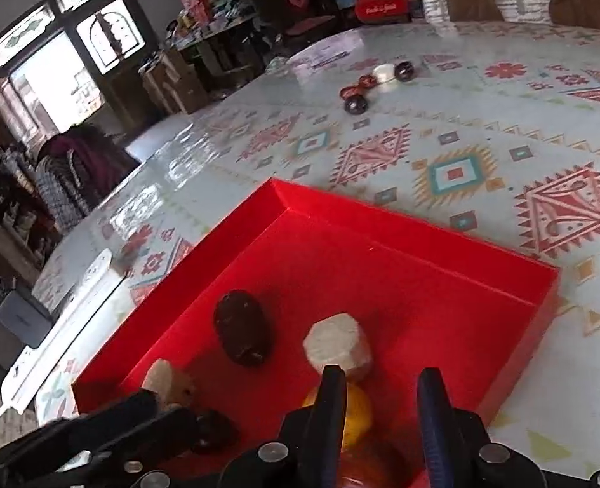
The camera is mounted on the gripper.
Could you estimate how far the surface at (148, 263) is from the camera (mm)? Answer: 401
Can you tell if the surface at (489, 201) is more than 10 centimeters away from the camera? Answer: Yes.
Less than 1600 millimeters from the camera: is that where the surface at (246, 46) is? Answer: No.
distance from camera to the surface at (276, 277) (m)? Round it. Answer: 0.28
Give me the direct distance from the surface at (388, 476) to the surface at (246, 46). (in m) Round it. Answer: 4.08
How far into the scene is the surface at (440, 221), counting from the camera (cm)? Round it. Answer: 25
